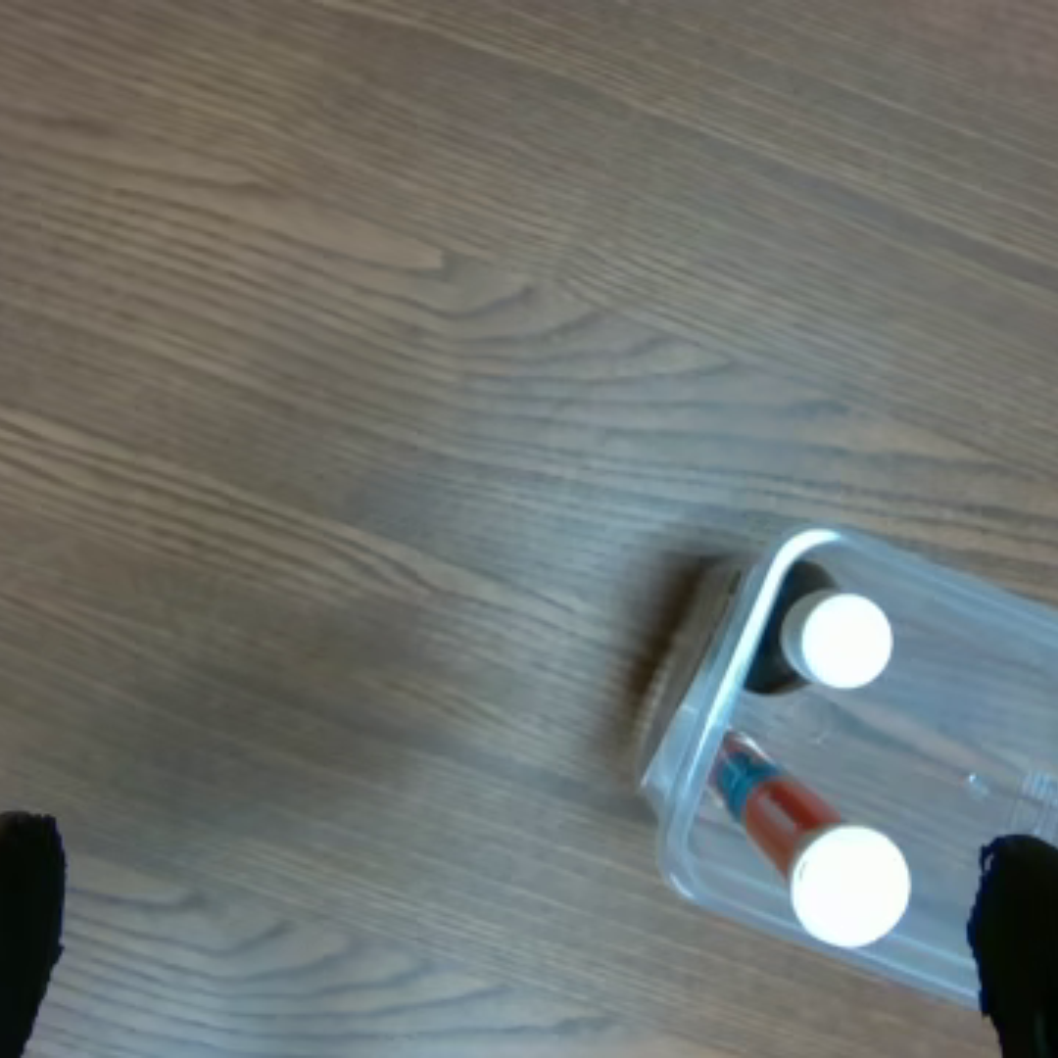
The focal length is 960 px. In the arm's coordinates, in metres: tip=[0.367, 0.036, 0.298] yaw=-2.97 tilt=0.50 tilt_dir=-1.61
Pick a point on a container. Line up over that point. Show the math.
Container: at (1018, 724)
Going straight down, the gripper lands at: (429, 633)
Gap right in the picture ≈ 0.262 m
Gap up in the picture ≈ -0.040 m
Picture right, in the arm's axes = (cos(yaw), sin(yaw)) = (cos(-2.97), sin(-2.97)) = (-0.985, -0.171)
Picture up, in the arm's axes = (-sin(yaw), cos(yaw)) = (0.171, -0.985)
Move = gap right × picture right + gap up × picture up = 0.262 × (-0.985, -0.171) + (-0.040) × (0.171, -0.985) = (-0.265, -0.005) m
Target = tip + move = (0.367, 0.036) + (-0.265, -0.005) = (0.102, 0.031) m
Length of the move = √((-0.265)² + (-0.005)²) = 0.265 m
Lined up before moving (within 0.02 m)? 0.265 ≥ 0.02, so no
